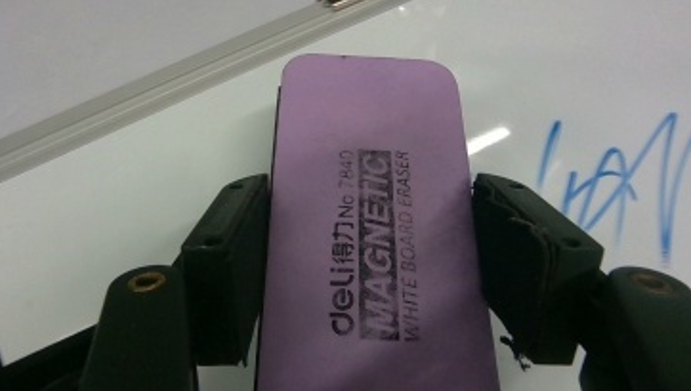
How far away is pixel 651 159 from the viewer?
0.14 metres

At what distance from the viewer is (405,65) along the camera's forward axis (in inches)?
4.22

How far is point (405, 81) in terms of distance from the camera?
0.10 metres

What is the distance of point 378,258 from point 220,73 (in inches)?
4.34

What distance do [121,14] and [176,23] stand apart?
30mm

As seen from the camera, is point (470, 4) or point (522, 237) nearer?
point (522, 237)

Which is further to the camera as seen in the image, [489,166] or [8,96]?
[8,96]

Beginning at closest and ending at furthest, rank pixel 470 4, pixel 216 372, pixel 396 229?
pixel 396 229 → pixel 216 372 → pixel 470 4

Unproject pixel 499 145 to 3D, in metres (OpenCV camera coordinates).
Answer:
(0.052, -0.017, 0.143)

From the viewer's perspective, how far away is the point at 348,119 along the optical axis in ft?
0.33

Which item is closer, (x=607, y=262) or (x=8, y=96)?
(x=607, y=262)

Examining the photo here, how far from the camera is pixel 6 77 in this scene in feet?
0.57

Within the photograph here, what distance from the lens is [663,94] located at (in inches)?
5.90

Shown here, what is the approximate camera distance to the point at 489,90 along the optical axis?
0.15 metres

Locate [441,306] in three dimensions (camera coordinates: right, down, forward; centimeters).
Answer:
(1.9, 2.2, 8.3)

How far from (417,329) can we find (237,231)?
39 mm

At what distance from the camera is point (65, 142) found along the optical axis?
14.9cm

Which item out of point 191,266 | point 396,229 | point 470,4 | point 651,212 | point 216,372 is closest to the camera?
point 191,266

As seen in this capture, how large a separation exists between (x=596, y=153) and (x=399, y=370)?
4.27 inches

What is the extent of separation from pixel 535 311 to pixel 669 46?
0.479ft

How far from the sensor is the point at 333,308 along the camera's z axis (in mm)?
81

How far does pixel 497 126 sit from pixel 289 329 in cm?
10.5

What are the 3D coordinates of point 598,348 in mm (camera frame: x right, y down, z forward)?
(40, 24, 66)
